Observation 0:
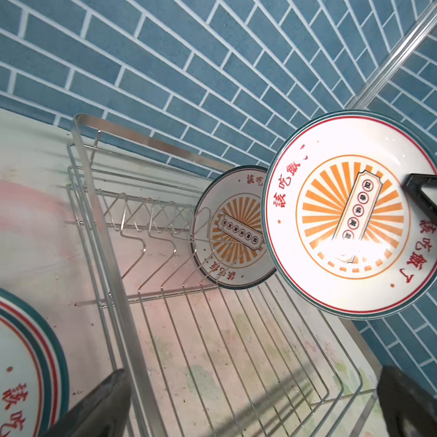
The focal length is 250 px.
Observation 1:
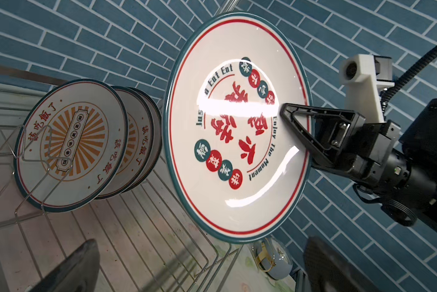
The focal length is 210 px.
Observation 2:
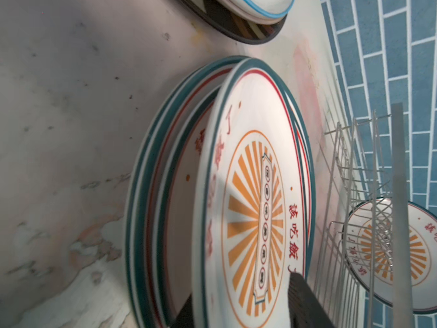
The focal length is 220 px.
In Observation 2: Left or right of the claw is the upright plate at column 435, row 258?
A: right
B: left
A

